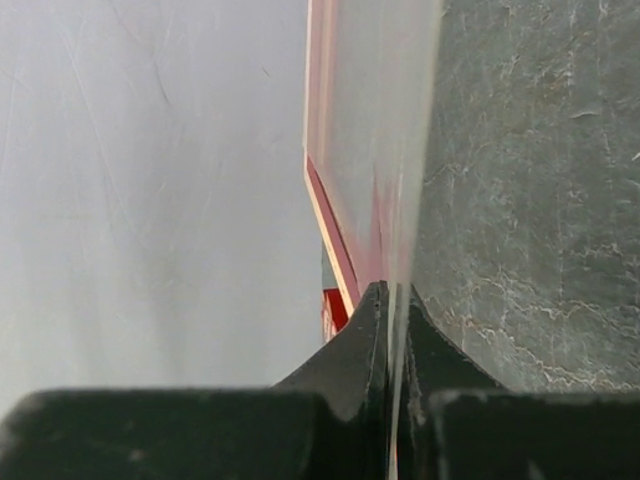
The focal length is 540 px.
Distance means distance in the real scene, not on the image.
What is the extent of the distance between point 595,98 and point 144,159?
506 mm

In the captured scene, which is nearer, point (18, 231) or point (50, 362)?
point (18, 231)

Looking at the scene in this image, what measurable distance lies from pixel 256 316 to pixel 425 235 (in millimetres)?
418

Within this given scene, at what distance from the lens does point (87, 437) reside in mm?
35

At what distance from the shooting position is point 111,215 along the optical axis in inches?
22.94

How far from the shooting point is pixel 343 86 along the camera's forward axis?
396mm

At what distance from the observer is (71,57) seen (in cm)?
53.0

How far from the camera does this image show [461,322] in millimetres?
214

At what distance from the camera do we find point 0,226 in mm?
572

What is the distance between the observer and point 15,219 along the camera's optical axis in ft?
1.88

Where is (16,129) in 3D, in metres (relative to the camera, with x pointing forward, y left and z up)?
(0.545, 0.280, 0.104)

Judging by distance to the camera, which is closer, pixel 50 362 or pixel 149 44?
pixel 149 44

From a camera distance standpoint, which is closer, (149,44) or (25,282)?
(149,44)

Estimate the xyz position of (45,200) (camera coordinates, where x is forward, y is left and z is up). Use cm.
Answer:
(57.0, 26.6, 3.9)

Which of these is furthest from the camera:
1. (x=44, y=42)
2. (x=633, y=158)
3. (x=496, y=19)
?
(x=44, y=42)

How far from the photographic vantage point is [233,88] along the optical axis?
1.818 feet

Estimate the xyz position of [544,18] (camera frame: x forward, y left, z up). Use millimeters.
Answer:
(145, -64, 64)

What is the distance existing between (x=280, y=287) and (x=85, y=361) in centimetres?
22.4

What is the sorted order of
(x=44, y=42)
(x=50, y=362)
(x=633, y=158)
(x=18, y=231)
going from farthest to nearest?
1. (x=50, y=362)
2. (x=18, y=231)
3. (x=44, y=42)
4. (x=633, y=158)

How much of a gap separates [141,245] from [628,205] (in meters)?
0.55

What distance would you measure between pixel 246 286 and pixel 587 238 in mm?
519

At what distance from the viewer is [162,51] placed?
0.54m

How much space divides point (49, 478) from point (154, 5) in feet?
1.83
